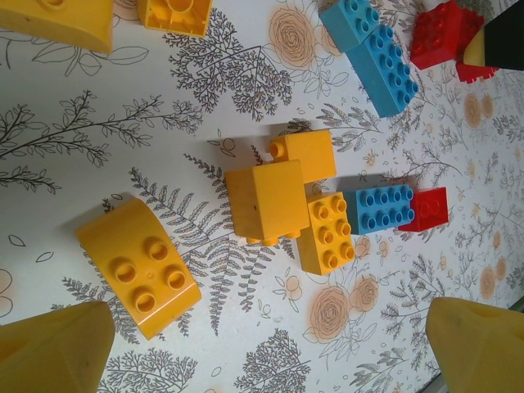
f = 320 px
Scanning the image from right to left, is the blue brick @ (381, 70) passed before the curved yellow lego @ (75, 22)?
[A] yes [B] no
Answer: A
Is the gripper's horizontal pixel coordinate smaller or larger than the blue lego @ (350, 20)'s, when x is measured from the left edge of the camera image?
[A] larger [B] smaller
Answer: B
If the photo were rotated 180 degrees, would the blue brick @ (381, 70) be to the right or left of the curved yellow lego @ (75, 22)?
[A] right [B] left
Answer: B
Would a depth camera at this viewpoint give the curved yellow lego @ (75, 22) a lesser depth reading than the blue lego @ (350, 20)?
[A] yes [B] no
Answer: A
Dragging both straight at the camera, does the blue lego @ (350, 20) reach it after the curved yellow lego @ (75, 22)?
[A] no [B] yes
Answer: B
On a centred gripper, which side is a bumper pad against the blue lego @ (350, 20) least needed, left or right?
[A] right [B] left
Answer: B
